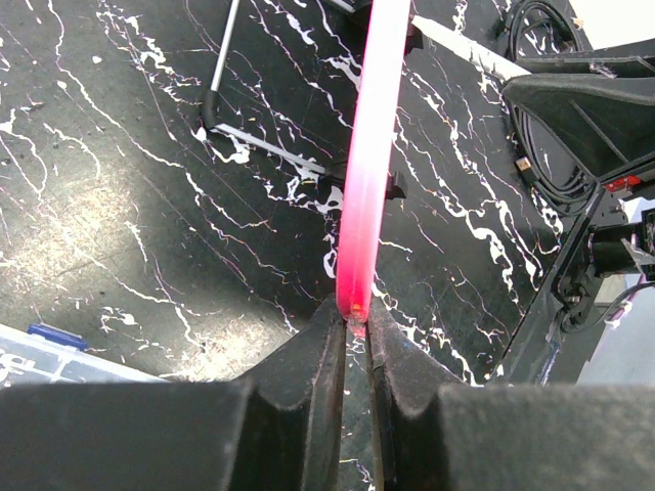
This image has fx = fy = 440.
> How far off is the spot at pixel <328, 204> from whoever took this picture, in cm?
Estimated at 35.6 cm.
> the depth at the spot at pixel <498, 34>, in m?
Looks like 0.491 m.
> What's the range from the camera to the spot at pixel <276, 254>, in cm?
About 33.0 cm.
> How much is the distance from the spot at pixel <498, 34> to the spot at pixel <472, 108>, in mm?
Approximately 113 mm.
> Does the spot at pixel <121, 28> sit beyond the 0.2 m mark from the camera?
yes
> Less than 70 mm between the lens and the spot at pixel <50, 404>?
yes
